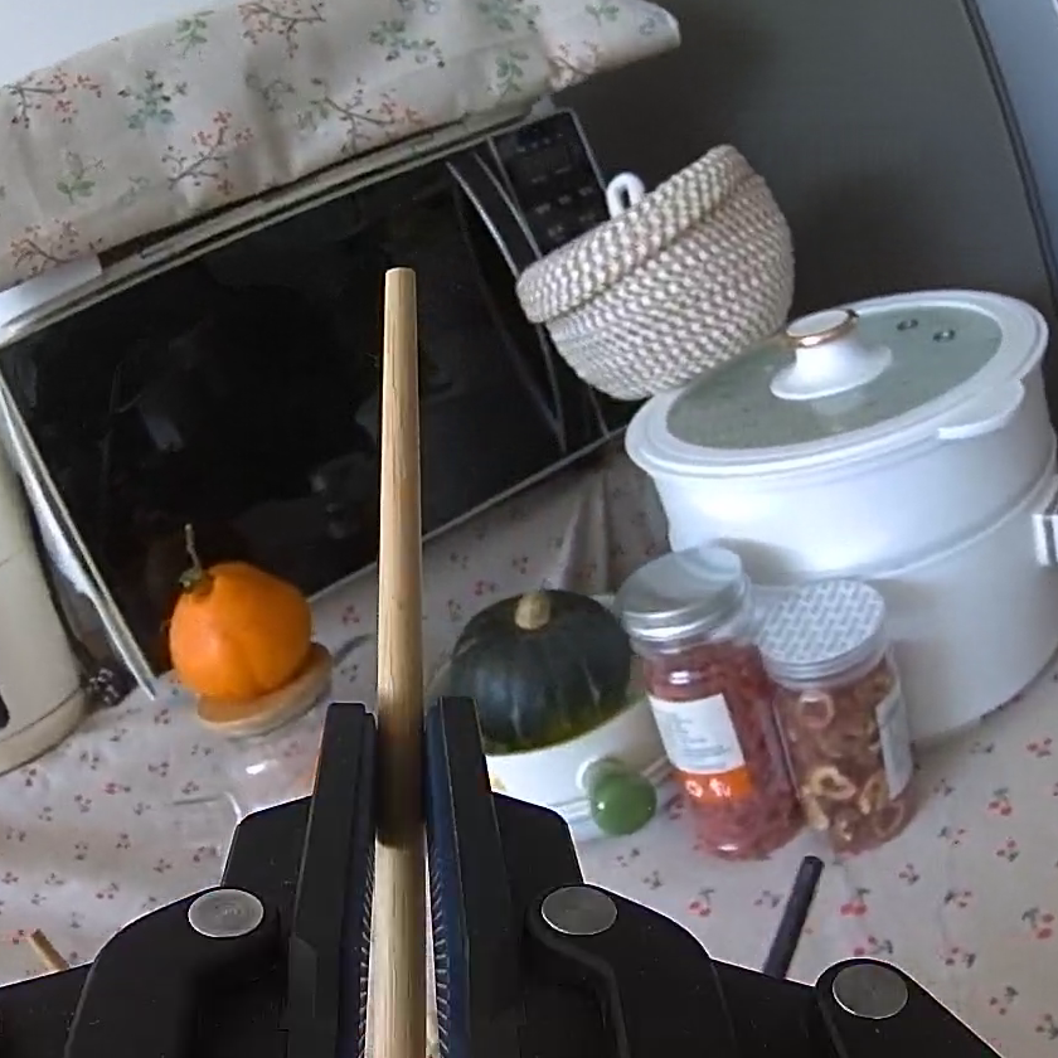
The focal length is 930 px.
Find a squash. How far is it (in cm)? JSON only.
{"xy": [239, 636], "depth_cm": 48.4}
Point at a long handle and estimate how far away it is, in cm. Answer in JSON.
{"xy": [399, 750], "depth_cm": 11.8}
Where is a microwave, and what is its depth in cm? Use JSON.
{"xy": [204, 386], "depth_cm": 59.3}
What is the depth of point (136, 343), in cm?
57.2
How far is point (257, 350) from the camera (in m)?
0.604
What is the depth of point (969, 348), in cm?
40.2
